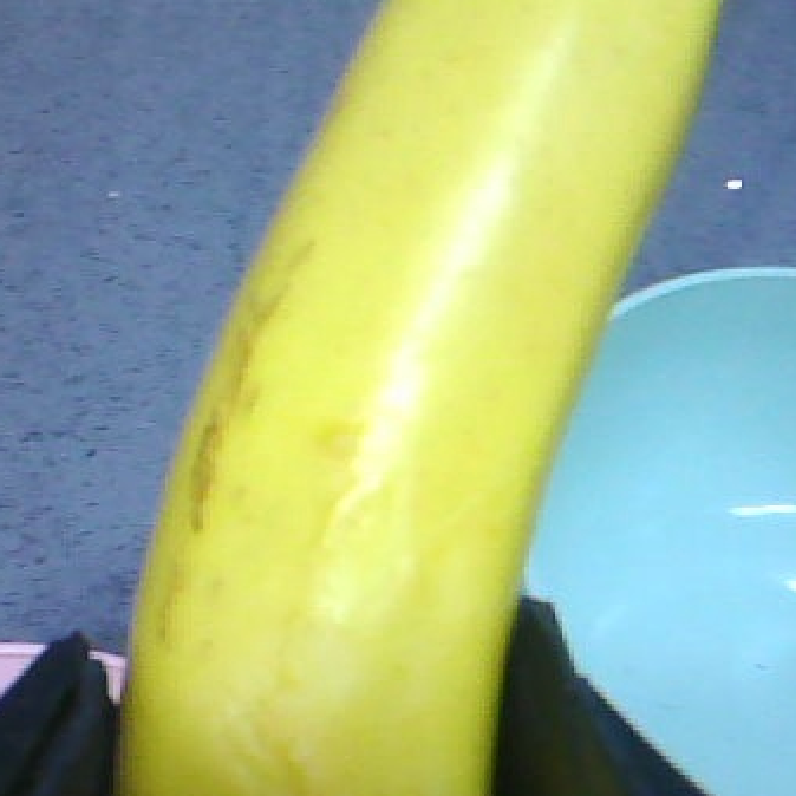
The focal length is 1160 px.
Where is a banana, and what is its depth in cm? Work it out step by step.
Position in the image: (329, 594)
Endpoints: (173, 470), (526, 548)
Size in pixels = √((526 - 173)² + (548 - 470)²) = 362 px
Real size ≈ 3.4 cm
Depth = focal length × real size / size in pixels = 1160 × 3.4 / 362 = 10.9 cm
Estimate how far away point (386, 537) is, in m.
0.101
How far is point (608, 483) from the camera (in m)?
0.338
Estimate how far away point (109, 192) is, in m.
0.441
